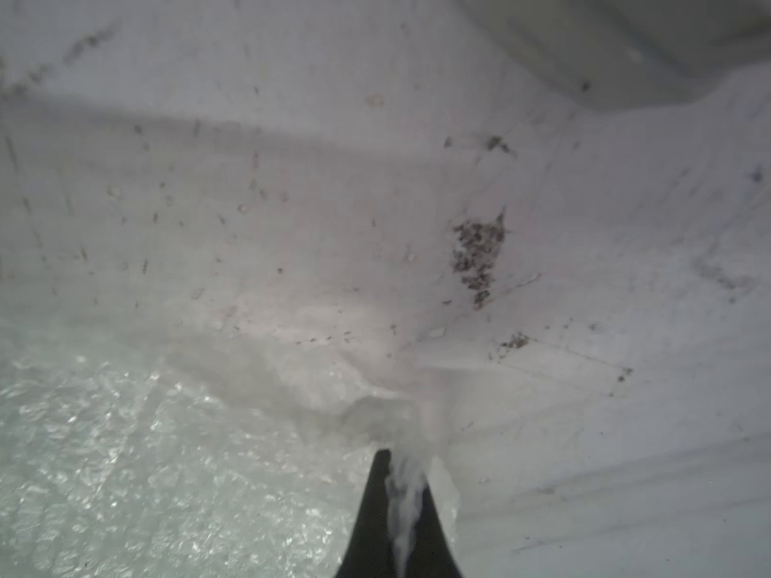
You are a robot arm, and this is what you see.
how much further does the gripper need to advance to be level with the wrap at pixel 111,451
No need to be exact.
1 in
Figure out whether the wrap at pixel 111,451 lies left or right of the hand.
left
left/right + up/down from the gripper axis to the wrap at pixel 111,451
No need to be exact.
left 4 in, down 1 in
